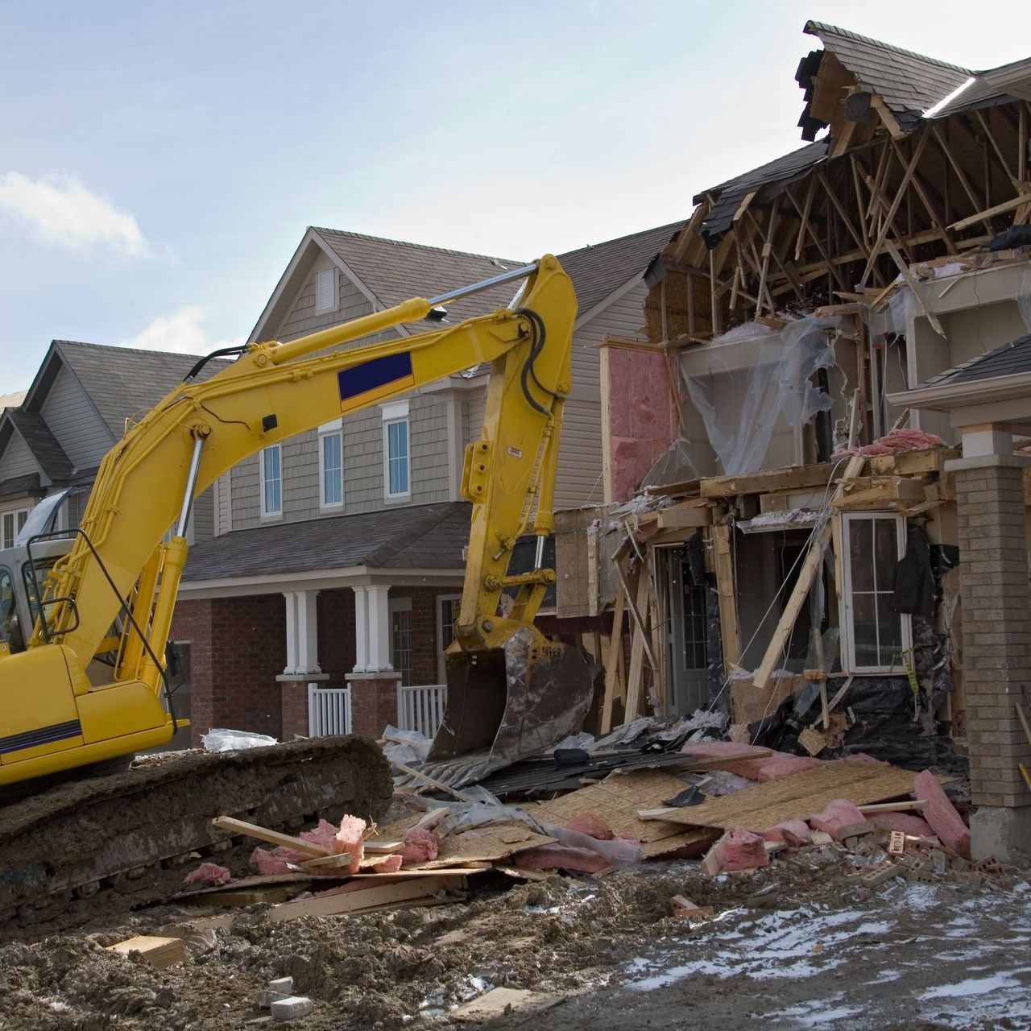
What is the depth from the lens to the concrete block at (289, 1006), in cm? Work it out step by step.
Edge pixels: (270, 1012), (313, 1003)
True size across the line of sight ≈ 22.3 cm
Size in the image = √((313 - 270)² + (1012 - 1003)²) = 44 px
Focal length ≈ 1430 px
Depth = focal length · true size / size in the image = 1430 · 22.3 / 44 = 724.8 cm
